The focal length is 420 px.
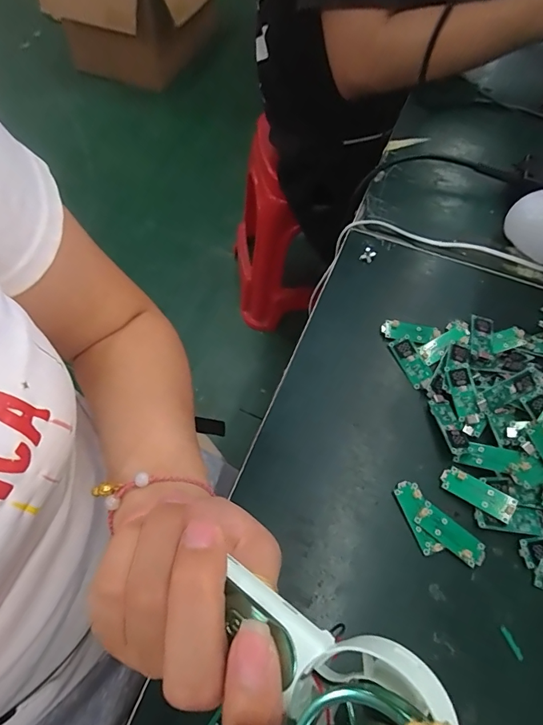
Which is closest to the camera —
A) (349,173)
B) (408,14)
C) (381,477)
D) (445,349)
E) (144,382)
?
(144,382)

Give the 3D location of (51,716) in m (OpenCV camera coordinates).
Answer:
(-0.175, 0.282, 0.311)

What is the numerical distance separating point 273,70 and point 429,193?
1.507 feet

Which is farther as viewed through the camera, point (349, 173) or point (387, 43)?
point (349, 173)

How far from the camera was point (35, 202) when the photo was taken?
22.6cm

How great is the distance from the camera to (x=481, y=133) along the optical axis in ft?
1.767

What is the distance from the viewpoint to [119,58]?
1.674 meters

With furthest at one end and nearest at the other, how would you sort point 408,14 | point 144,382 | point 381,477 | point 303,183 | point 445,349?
point 303,183 > point 408,14 > point 445,349 > point 381,477 > point 144,382

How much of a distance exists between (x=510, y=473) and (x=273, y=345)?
101.6 cm

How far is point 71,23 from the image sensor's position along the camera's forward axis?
1.655 meters

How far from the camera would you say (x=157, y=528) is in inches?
5.54

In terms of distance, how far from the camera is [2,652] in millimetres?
239

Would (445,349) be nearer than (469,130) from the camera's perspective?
Yes

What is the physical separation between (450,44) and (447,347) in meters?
0.499

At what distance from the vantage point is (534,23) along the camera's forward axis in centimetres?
56.2

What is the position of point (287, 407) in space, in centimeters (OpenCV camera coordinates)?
(1.3, 3.8, 33.7)

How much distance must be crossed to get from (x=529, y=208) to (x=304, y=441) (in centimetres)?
31.2

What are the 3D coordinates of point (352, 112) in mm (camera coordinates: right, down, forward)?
(135, -411, 730)

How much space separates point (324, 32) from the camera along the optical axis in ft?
1.921

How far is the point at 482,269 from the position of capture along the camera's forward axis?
0.428m

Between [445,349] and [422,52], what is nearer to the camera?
[445,349]

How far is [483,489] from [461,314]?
16.2 centimetres

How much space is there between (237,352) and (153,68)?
1.184 meters
